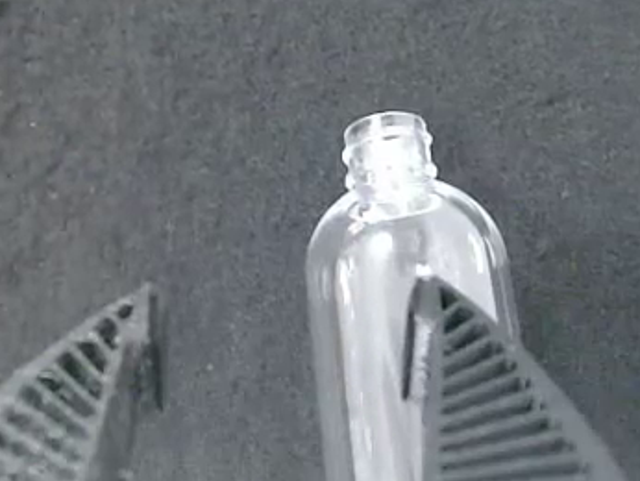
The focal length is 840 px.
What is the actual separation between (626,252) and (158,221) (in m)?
0.110

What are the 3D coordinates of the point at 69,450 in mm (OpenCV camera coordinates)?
(-29, 24, 97)

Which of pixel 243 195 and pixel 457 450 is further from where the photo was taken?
pixel 243 195

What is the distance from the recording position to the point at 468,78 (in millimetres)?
215

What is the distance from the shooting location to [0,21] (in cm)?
22.1

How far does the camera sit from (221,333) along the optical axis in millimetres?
197

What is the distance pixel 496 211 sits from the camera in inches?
8.08

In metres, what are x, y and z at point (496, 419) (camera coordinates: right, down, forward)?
(0.021, 0.021, 0.104)

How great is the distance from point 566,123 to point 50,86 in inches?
5.19

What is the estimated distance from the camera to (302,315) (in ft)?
0.651

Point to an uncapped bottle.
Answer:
(393,235)

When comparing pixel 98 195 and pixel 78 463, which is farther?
pixel 98 195

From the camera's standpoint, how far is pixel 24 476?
0.092m

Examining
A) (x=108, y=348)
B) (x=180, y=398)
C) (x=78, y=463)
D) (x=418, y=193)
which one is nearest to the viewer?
(x=78, y=463)

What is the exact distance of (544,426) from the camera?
4.08 inches

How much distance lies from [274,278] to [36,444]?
10.8 cm

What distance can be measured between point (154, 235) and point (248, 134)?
35 millimetres

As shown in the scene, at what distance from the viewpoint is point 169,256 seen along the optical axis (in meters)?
0.202
